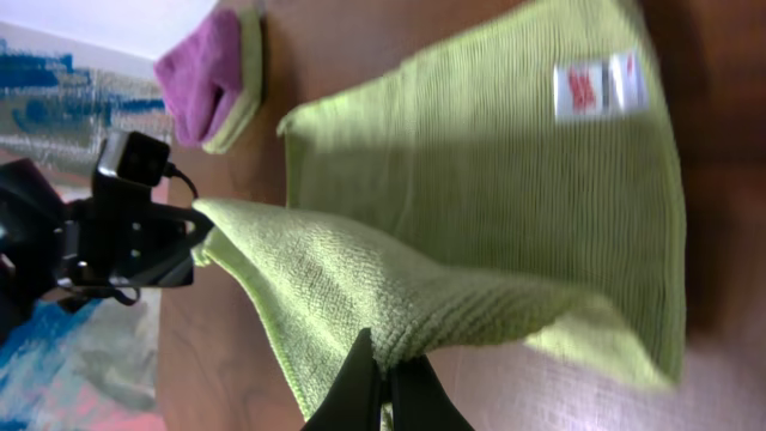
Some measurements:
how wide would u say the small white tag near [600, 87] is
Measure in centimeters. Just about 2.3 cm.
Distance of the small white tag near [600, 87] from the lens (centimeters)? Looks like 15.0 cm.
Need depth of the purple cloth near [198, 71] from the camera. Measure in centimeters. I'd estimate 43.9 cm.
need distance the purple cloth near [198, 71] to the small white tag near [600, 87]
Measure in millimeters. That's roughly 426 mm.
